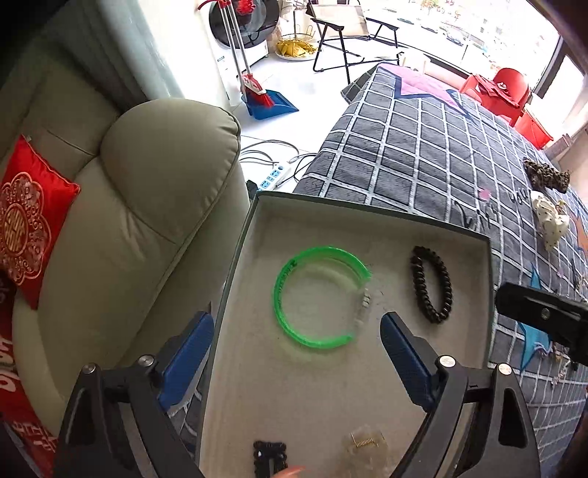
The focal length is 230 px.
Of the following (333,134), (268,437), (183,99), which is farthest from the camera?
(183,99)

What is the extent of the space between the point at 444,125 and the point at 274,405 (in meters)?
0.395

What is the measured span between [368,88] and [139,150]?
0.416 metres

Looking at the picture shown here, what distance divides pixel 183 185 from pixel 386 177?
29.2 cm

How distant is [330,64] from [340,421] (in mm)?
1804

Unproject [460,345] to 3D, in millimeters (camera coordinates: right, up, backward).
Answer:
(146, -84, -150)

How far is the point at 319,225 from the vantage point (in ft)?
0.605

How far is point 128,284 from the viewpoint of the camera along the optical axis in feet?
1.004

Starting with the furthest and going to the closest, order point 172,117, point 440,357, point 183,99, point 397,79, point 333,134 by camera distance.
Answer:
point 183,99 > point 172,117 > point 397,79 > point 333,134 > point 440,357

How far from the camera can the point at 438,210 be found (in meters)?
0.196

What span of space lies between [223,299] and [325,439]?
13.9 centimetres

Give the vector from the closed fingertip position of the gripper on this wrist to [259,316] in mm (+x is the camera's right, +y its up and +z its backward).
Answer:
(-28, -16, -39)

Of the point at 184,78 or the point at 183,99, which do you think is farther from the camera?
the point at 184,78

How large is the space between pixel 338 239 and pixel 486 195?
0.683ft

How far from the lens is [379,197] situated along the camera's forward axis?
0.670ft

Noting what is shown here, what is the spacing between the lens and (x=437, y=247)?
0.566ft

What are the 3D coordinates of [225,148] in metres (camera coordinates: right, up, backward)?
(-0.118, 0.170, -0.334)

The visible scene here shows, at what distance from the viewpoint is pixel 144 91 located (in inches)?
16.98

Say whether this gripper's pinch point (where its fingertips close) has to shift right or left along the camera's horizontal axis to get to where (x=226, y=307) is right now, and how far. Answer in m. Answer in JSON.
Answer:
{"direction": "left", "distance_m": 0.049}

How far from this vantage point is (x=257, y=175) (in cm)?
89.8

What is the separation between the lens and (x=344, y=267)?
177 millimetres

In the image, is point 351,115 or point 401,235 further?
point 351,115

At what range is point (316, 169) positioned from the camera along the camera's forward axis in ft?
0.719

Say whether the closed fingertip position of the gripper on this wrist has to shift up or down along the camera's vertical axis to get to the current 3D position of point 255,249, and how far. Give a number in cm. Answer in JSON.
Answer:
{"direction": "up", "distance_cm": 3.6}

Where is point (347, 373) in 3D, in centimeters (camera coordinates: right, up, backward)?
(3.9, -9.3, -15.3)

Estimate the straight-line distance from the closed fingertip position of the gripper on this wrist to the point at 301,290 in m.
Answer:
0.044
